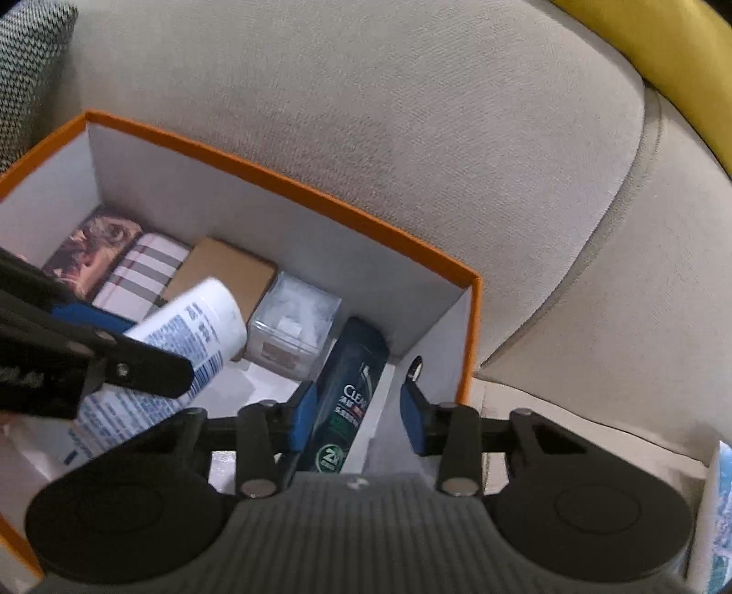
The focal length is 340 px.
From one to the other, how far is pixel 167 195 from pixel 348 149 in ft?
0.520

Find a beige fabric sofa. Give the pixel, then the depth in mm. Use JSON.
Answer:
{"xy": [411, 114], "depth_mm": 223}

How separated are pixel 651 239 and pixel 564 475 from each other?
0.300 meters

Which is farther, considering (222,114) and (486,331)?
(486,331)

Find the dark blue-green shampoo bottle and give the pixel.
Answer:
(349, 389)

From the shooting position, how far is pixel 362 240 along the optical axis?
0.731 feet

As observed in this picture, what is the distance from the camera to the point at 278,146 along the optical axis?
0.820 ft

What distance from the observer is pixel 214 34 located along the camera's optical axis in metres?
0.199

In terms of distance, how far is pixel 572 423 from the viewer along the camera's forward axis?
0.322 metres

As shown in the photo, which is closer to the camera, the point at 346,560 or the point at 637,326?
the point at 346,560

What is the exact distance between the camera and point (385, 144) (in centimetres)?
23.8

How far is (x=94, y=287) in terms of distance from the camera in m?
0.223

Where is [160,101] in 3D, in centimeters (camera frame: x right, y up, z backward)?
(-18.5, 19.1, -23.3)

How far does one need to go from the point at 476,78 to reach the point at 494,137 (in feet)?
0.158

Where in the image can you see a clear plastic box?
(293,320)

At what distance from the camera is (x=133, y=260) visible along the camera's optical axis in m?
0.243

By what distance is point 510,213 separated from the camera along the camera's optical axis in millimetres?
252

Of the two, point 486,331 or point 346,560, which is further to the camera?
point 486,331

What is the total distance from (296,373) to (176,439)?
17.8 cm

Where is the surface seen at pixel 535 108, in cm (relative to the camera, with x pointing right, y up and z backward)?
(13.2, 15.3, -20.4)
